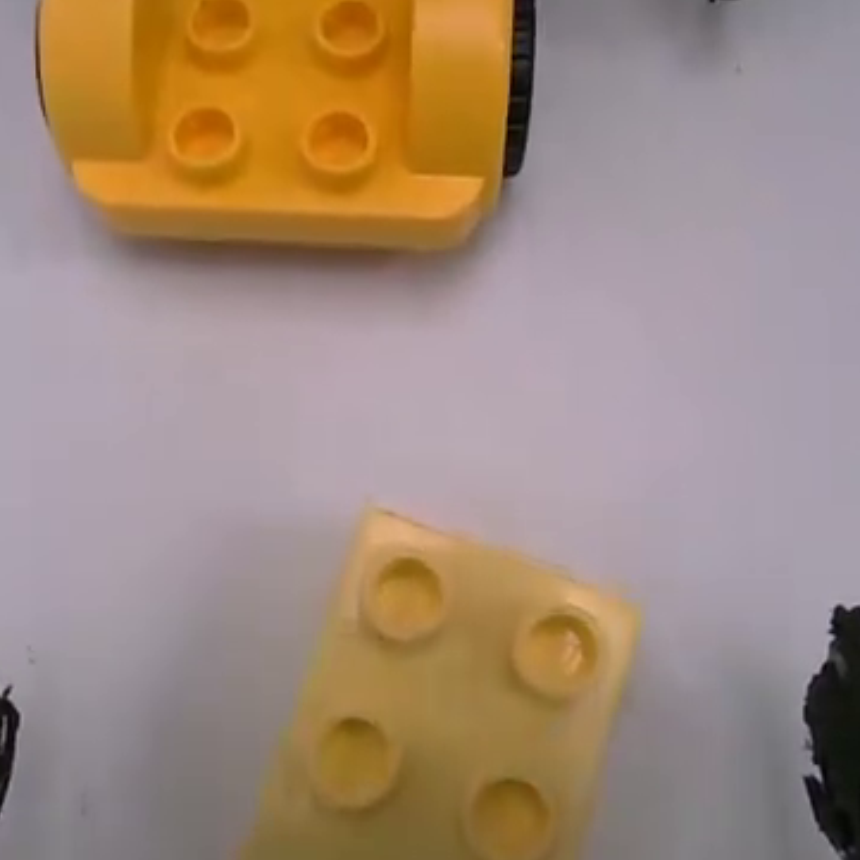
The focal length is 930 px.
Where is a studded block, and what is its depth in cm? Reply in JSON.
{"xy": [458, 715], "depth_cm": 9.5}
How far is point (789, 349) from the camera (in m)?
0.125
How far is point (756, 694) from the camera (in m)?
0.112
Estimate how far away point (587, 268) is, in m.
0.129
